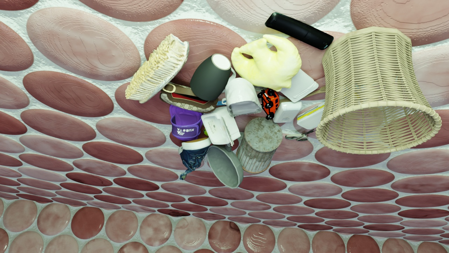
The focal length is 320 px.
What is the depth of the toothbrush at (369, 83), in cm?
81.4
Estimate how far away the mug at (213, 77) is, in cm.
79.8
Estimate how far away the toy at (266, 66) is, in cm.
74.9
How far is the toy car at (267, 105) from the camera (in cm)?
90.3
